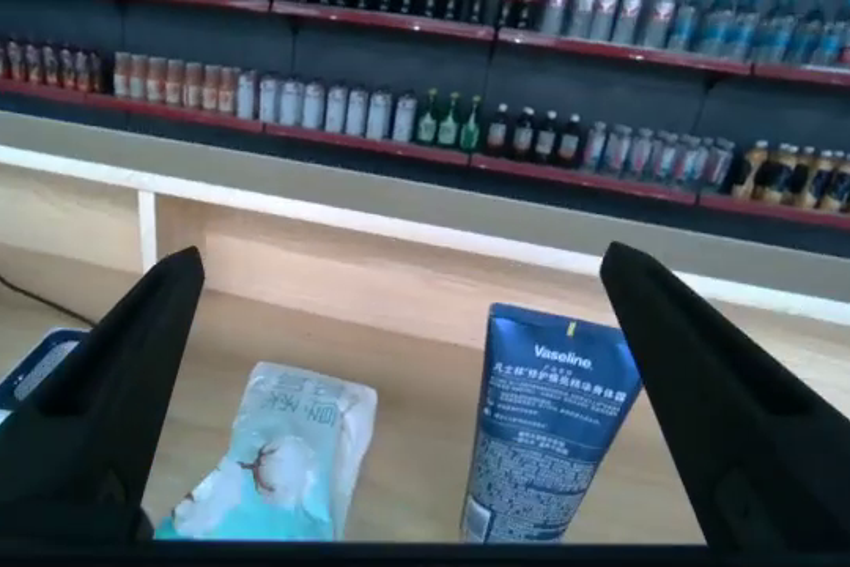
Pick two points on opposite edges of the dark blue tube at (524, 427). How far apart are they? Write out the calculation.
Actual span ~ 7.0 cm
Edge pixels: (478, 421), (611, 439)
Span in the image = sqrt((611 - 478)**2 + (439 - 421)**2) = 134 px
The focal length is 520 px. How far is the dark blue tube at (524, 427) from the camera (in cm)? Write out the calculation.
Depth = focal length * actual span / span in the image = 520 * 7.0 / 134 = 27.2 cm
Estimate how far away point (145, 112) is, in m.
1.934
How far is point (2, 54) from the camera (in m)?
1.916
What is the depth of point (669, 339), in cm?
9.6
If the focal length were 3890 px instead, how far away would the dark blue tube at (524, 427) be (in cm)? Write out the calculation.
Depth = focal length * actual span / span in the image = 3890 * 7.0 / 134 = 203.2 cm
